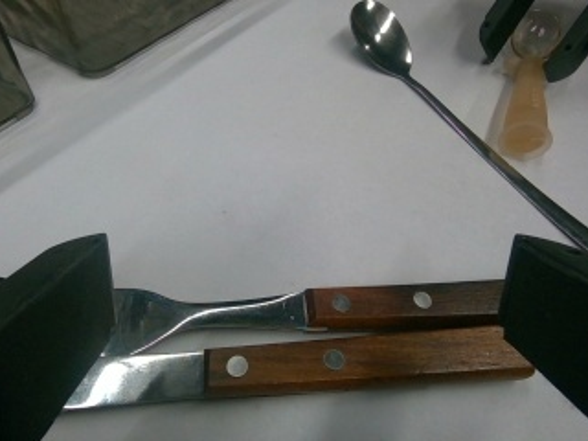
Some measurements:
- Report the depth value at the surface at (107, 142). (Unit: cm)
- 17.1 centimeters.
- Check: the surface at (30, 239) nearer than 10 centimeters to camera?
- No.
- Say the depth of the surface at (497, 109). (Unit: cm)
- 21.8 centimeters.
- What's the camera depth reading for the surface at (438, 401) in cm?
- 12.1 centimeters.
